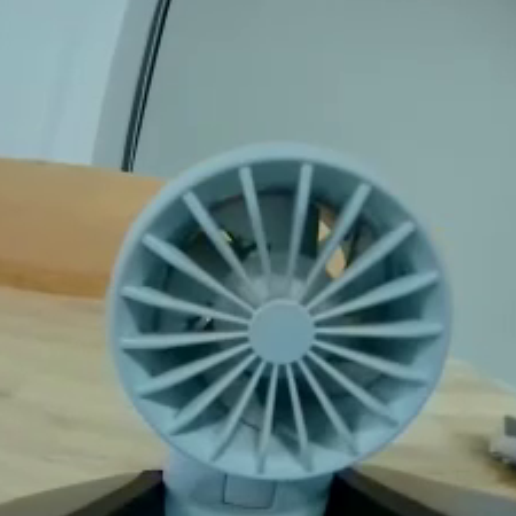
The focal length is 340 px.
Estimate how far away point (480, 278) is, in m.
1.077
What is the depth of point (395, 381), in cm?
6.9
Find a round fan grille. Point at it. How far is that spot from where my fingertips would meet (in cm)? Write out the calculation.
Where the fingertips would meet: pixel (263, 461), depth: about 11.0 cm
Round fan grille: pixel (276, 310), depth: about 6.8 cm
Forward = object depth - fingertip depth = 6.8 - 11.0 = -4.2 cm
Right of the fingertips: about -0.1 cm
Down from the fingertips: about -5.2 cm
Total distance = sqrt(forward^2 + right^2 + down^2) = sqrt((-4.2)^2 + (-0.1)^2 + (-5.2)^2) = 6.7 cm
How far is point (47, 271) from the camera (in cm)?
67.1
